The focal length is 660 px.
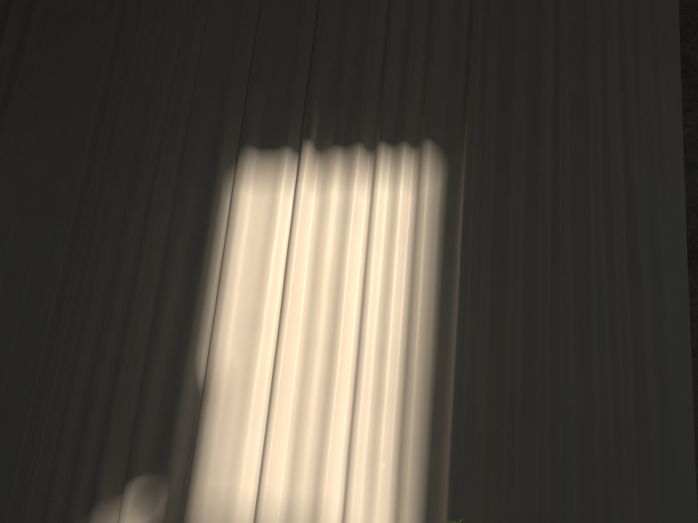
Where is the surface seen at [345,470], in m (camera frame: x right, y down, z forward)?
(-0.02, 1.54, 4.73)

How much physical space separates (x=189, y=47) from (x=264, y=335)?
120 inches

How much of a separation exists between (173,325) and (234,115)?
2.00m

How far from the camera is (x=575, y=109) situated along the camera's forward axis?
5432 millimetres

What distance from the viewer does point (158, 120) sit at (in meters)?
6.35

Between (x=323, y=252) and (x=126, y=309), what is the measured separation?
5.83 feet

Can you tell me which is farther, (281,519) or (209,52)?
(209,52)

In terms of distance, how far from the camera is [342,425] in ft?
16.0

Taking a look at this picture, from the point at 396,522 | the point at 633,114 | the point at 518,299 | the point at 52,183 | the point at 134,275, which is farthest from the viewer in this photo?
the point at 52,183

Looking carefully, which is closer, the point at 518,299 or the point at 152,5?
the point at 518,299

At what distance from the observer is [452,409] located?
15.1 feet

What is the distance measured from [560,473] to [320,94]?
373cm

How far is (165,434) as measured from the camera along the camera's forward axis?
16.8 feet

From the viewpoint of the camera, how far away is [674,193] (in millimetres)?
4970

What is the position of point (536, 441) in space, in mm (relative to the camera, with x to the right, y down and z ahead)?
(1297, 1243, 4439)

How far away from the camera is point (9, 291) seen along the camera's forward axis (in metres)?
5.98

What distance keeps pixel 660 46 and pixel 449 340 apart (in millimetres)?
2887

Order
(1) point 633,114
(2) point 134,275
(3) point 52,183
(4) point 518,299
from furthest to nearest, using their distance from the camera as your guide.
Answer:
(3) point 52,183 → (2) point 134,275 → (1) point 633,114 → (4) point 518,299

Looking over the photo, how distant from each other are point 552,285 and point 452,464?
152 centimetres

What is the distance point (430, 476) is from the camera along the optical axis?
457 cm

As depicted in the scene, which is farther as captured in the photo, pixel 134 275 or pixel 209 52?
pixel 209 52

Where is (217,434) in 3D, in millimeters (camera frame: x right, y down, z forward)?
(-1025, 1346, 5020)

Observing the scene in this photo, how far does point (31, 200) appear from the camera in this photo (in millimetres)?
6307
